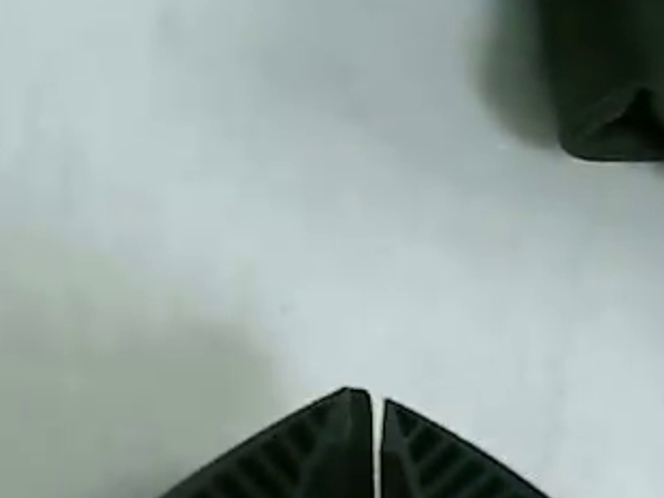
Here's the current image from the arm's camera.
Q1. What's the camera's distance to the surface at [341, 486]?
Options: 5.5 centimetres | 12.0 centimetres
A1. 12.0 centimetres

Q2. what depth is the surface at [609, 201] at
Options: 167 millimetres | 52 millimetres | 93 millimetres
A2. 167 millimetres

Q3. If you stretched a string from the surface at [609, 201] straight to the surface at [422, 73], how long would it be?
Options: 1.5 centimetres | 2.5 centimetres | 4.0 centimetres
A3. 4.0 centimetres

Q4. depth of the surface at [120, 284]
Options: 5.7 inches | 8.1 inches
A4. 5.7 inches

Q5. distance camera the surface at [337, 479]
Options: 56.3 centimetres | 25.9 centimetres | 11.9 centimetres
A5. 11.9 centimetres

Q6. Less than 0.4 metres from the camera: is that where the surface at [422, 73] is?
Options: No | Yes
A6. Yes

